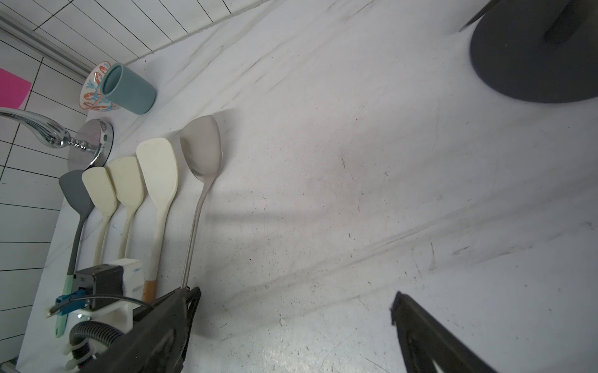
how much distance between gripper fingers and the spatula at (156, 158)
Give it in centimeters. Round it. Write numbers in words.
Thirty-seven centimetres
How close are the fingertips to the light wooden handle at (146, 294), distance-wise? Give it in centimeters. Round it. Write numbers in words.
Thirty-five centimetres
